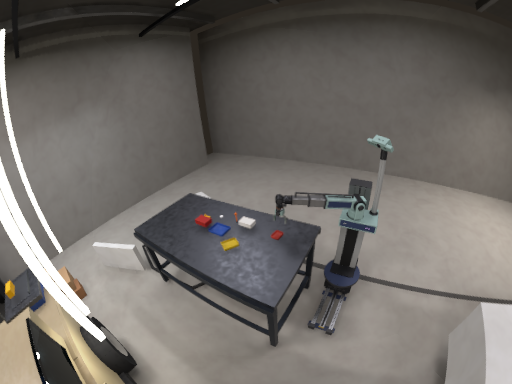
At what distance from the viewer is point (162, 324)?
75.67 inches

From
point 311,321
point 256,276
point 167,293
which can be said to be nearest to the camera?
point 256,276

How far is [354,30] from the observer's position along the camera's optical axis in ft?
11.712

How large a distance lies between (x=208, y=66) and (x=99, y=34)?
398.4cm

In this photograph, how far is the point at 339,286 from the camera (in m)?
1.997

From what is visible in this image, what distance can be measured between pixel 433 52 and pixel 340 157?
12.627 feet

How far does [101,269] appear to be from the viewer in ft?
8.767

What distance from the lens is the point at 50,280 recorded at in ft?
2.026

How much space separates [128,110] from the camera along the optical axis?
3.975m

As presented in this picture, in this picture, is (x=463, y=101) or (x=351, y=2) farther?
(x=351, y=2)

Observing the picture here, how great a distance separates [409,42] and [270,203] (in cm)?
502.1

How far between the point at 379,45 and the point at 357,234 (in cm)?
454.3

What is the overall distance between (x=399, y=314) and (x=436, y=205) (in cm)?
298.7

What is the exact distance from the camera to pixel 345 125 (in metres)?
4.893

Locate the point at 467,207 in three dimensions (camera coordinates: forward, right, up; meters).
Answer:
(3.007, 4.809, -0.352)

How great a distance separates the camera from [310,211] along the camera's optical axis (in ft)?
12.298

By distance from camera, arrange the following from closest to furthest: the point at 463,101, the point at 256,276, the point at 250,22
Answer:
the point at 256,276, the point at 463,101, the point at 250,22

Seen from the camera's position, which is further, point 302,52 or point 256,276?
point 302,52

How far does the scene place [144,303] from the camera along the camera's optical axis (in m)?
2.174

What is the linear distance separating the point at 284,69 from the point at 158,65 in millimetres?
3359

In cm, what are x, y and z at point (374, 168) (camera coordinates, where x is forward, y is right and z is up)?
(494.8, 316.0, 62.7)

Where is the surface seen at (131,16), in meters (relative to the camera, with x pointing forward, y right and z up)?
(2.825, -2.710, 3.820)
